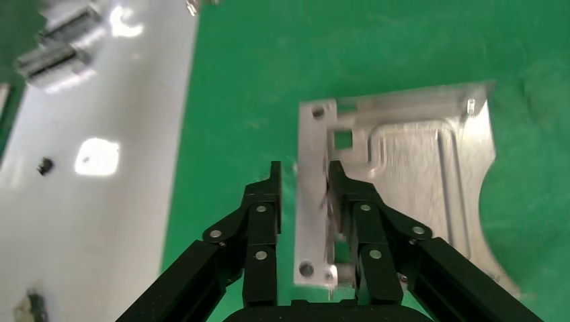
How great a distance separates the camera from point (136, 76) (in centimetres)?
41.6

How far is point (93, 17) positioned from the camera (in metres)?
0.48

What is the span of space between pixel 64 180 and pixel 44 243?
0.09 metres

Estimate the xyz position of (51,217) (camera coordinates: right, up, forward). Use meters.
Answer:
(-0.321, -0.073, 0.397)

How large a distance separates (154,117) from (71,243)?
19.4 cm

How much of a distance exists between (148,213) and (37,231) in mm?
191

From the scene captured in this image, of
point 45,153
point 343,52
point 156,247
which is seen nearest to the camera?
point 343,52

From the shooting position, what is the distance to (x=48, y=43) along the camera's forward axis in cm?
48.6

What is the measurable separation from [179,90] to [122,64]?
13.3cm

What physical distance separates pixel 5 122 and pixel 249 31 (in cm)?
51.6

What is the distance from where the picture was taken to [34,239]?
1.301 feet

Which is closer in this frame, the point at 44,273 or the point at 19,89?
the point at 44,273

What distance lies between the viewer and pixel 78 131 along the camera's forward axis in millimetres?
426

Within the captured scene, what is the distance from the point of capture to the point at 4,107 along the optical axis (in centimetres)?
51.5

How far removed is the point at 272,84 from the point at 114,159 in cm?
26.9

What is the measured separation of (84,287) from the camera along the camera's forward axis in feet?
1.14

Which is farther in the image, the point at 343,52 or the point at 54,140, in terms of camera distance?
the point at 54,140

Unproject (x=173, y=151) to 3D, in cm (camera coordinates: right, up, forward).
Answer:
(-13.5, 1.5, 35.2)

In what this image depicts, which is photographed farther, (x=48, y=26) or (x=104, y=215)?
(x=48, y=26)

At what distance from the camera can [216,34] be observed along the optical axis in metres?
0.27

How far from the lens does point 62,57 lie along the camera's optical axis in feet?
1.50

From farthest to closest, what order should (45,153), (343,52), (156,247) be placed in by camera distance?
(45,153), (156,247), (343,52)

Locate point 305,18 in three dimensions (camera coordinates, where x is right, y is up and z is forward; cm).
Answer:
(1.7, 12.2, 24.3)
